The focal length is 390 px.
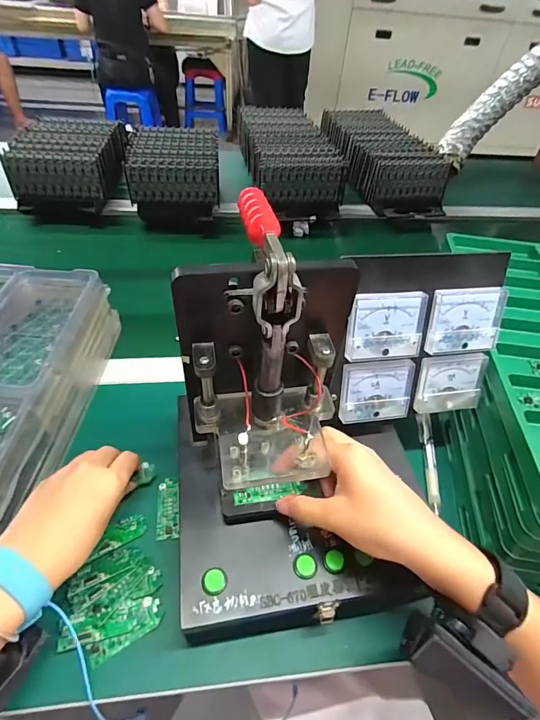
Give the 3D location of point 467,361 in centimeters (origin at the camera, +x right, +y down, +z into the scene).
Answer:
(18.7, 0.2, 37.2)

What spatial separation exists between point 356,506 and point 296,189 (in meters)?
0.66

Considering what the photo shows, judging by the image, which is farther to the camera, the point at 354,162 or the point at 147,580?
the point at 354,162

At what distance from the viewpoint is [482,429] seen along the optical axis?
0.38 m

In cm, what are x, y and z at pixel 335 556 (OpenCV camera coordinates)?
(5.1, 15.4, 30.8)

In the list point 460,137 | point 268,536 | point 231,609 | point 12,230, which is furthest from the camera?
point 460,137

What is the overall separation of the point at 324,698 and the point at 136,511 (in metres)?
0.27

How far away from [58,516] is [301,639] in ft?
0.72

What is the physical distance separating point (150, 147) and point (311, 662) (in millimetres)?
821

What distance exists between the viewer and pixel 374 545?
0.26 metres

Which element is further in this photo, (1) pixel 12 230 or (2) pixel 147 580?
(1) pixel 12 230

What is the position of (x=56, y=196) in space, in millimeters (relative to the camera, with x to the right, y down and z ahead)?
(-395, -303, 726)

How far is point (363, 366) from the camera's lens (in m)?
0.35

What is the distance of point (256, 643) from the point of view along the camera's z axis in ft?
1.08

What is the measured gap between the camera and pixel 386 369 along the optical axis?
0.36 m

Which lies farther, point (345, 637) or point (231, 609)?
point (345, 637)

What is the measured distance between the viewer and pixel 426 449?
1.440 feet

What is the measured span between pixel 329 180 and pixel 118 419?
1.933 feet

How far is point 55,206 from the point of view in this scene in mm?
742

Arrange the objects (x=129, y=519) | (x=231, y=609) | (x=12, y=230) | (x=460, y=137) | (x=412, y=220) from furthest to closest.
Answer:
(x=460, y=137)
(x=412, y=220)
(x=12, y=230)
(x=129, y=519)
(x=231, y=609)

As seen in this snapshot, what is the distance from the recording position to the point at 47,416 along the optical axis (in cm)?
38.1

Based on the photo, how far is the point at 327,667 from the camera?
31.9 centimetres

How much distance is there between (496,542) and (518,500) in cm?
4.7
